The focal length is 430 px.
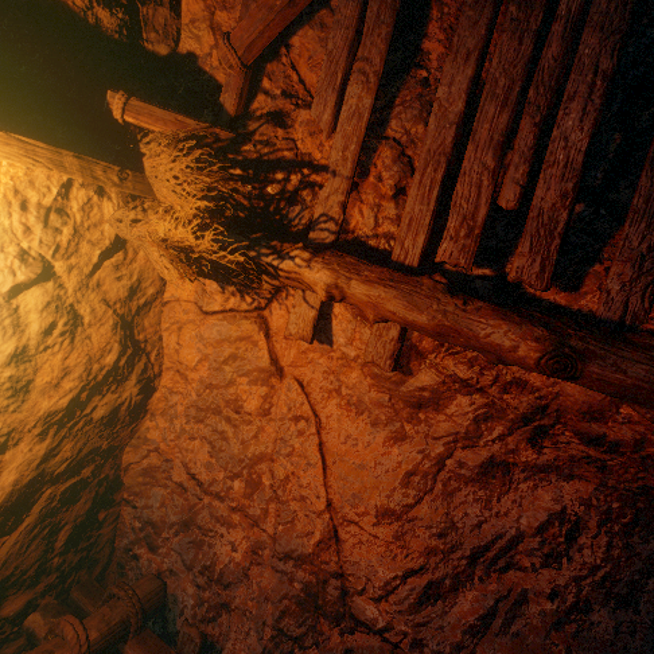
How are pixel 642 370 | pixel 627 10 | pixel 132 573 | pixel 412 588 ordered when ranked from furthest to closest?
1. pixel 132 573
2. pixel 412 588
3. pixel 627 10
4. pixel 642 370

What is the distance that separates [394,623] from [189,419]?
247cm

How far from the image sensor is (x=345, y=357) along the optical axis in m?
3.48

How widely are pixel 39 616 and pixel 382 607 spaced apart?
3062mm

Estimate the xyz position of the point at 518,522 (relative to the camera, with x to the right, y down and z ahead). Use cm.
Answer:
(139, 139, 312)

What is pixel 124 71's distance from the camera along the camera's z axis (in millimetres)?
3201

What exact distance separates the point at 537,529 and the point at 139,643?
138 inches

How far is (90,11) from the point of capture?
2819 millimetres

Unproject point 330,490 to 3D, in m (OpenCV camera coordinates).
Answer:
(0.04, 1.30, 3.61)

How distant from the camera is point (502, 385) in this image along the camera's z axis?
2.80 meters

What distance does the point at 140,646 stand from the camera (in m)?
4.08

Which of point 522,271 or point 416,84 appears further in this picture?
point 416,84

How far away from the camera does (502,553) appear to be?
3.20 meters

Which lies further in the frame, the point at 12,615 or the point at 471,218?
the point at 12,615

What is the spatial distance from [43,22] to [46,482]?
3.43 metres

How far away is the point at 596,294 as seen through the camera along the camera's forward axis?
8.23ft

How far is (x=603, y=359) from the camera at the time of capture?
214 cm

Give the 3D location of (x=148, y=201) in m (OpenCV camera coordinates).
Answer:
(-1.46, -1.06, 3.61)

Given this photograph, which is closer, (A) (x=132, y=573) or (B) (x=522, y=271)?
(B) (x=522, y=271)

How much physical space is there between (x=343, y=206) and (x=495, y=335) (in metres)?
1.50

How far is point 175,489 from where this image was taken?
180 inches

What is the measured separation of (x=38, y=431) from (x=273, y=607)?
245cm

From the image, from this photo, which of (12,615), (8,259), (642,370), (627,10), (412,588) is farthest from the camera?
(12,615)
